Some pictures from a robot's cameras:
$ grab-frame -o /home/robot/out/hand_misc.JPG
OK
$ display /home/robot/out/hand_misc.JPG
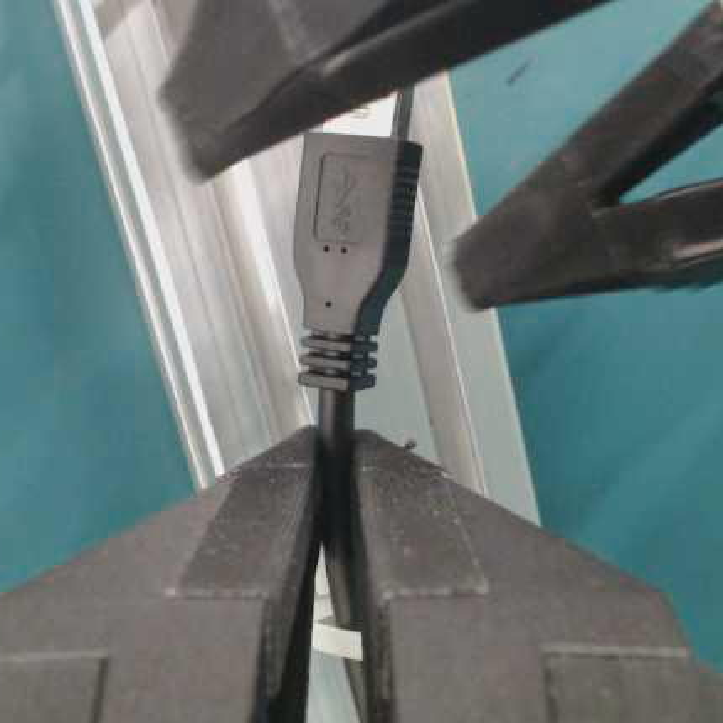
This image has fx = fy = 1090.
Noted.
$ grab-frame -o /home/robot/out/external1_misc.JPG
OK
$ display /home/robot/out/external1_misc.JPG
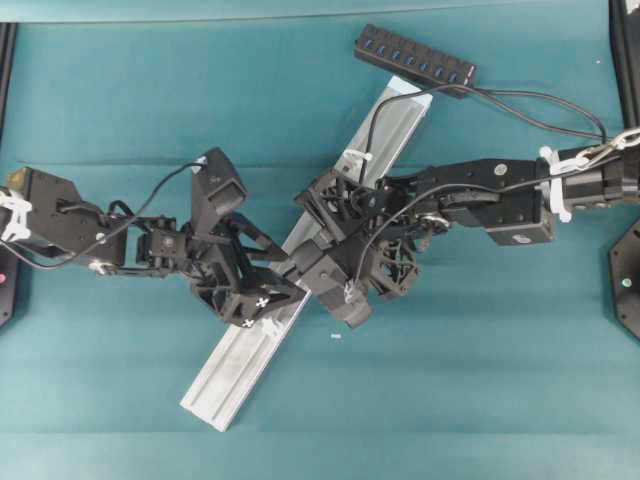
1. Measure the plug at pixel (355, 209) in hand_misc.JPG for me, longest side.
3.5 cm
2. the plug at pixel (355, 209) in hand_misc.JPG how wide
1.5 cm
